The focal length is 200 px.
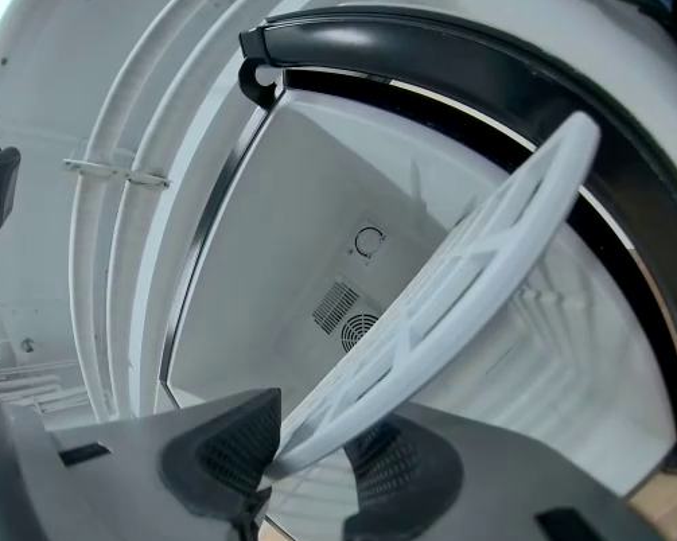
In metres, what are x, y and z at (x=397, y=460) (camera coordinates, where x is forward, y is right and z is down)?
(0.059, 0.026, 0.074)

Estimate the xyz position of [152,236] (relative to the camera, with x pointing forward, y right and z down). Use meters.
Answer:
(0.700, -0.836, -0.181)

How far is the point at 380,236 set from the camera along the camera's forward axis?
0.982ft

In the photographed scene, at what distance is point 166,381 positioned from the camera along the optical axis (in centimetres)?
19.6

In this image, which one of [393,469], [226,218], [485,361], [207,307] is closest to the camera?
[393,469]

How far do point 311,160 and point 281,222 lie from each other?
67 mm

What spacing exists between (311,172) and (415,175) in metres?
0.098

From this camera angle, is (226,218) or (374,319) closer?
(226,218)

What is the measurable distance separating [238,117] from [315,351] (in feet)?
3.271

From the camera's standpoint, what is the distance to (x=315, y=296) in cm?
33.8

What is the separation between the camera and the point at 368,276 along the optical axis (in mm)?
305

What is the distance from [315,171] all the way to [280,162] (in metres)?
0.040

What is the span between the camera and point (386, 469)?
0.063 m

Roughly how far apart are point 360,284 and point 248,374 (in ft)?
0.797

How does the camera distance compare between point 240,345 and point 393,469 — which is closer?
point 393,469

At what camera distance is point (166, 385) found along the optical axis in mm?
197

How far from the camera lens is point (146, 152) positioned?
494mm

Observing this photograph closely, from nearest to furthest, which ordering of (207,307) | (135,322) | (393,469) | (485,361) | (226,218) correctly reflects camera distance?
(393,469), (226,218), (207,307), (485,361), (135,322)

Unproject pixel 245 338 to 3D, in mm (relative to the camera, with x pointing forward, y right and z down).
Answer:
(278, -142, 104)

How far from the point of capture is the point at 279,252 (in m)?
0.227

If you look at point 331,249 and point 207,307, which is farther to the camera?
point 331,249

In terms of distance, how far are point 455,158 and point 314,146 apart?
0.116 m

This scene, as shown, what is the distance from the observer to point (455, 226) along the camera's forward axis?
0.155 meters
